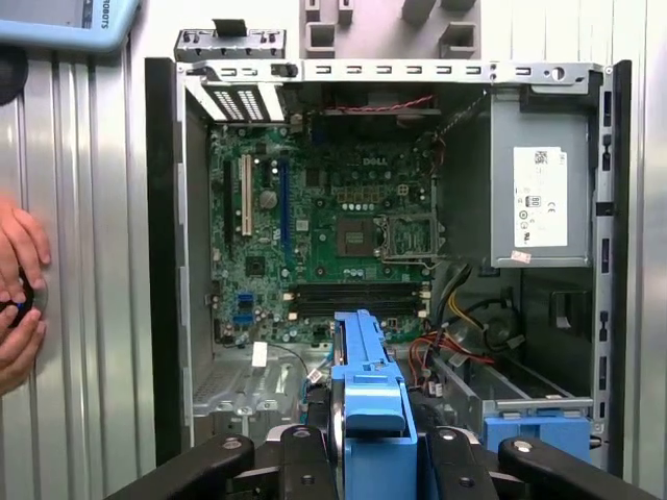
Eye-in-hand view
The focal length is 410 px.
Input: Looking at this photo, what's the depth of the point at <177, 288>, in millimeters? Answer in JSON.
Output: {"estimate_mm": 301}
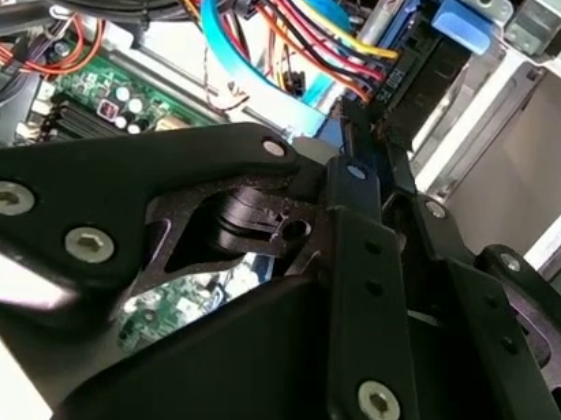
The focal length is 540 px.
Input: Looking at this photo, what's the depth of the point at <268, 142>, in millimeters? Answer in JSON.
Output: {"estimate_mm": 114}
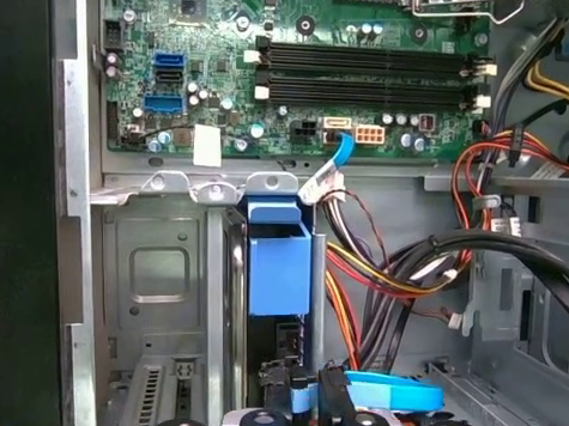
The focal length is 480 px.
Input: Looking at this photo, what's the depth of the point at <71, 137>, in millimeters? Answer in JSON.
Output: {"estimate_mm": 133}
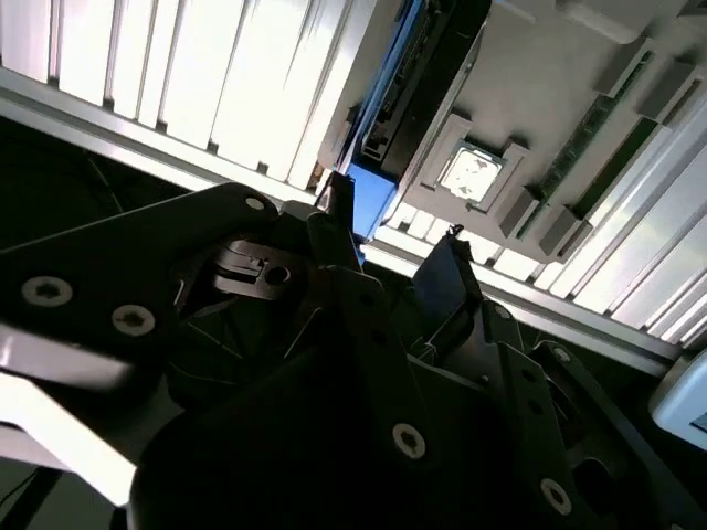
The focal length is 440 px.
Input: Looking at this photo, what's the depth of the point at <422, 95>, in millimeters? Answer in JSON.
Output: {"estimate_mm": 155}
